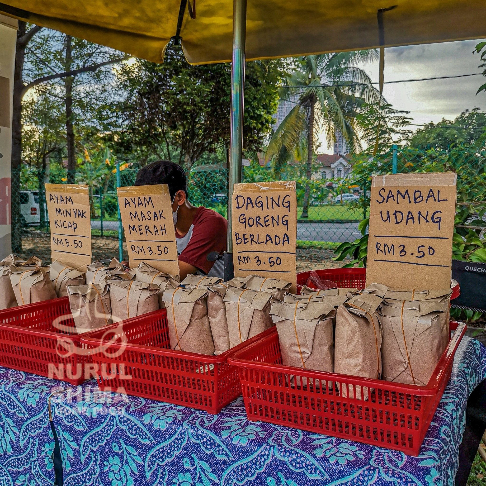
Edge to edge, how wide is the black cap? 0.19 meters.
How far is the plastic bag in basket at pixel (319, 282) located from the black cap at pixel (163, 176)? 0.84 meters.
